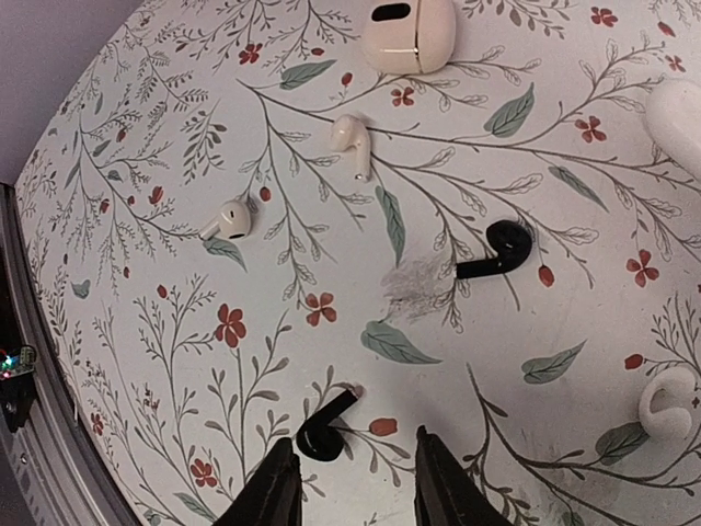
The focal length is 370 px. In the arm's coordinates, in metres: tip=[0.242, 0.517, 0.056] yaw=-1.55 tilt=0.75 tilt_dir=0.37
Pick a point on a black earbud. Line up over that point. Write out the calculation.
Black earbud: pixel (512, 241)
Where the gripper would land: (392, 423)
Error right in the image ~ 0.049 m
Error up in the image ~ 0.063 m
Image right, in the arm's axes = (cos(yaw), sin(yaw)) = (cos(-1.55), sin(-1.55)) = (0.021, -1.000)
Image up, in the arm's axes = (-sin(yaw), cos(yaw)) = (1.000, 0.021)
Move = error right * image right + error up * image up = 0.049 * (0.021, -1.000) + 0.063 * (1.000, 0.021) = (0.064, -0.048) m
Target = tip + move = (0.242, 0.517) + (0.064, -0.048) = (0.306, 0.469) m
Length of the move = sqrt(0.064**2 + (-0.048)**2) = 0.080 m
Lined up before the move (within 0.02 m)? 0.080 >= 0.02, so no
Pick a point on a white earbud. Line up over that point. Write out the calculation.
White earbud: pixel (348, 132)
Where the gripper would land: (392, 423)
Error right in the image ~ -0.010 m
Error up in the image ~ 0.118 m
Image right, in the arm's axes = (cos(yaw), sin(yaw)) = (cos(-1.55), sin(-1.55)) = (0.021, -1.000)
Image up, in the arm's axes = (-sin(yaw), cos(yaw)) = (1.000, 0.021)
Move = error right * image right + error up * image up = -0.010 * (0.021, -1.000) + 0.118 * (1.000, 0.021) = (0.118, 0.012) m
Target = tip + move = (0.242, 0.517) + (0.118, 0.012) = (0.360, 0.529) m
Length of the move = sqrt(0.118**2 + 0.012**2) = 0.119 m
Lined up before the move (within 0.02 m)? 0.119 >= 0.02, so no
